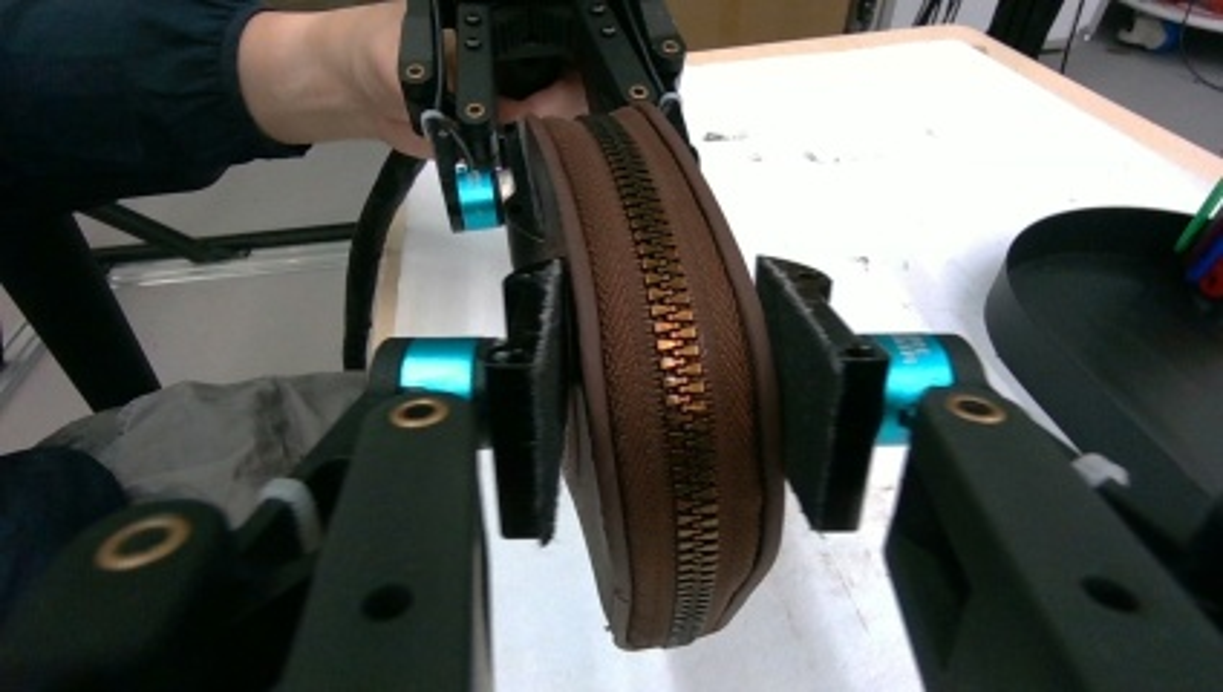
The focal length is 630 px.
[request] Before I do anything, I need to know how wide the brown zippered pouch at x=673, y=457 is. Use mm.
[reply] Approximately 29mm.
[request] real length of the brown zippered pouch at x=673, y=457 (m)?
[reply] It measures roughly 0.099m.
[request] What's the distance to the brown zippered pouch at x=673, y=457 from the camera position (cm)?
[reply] Depth: 9.3cm.
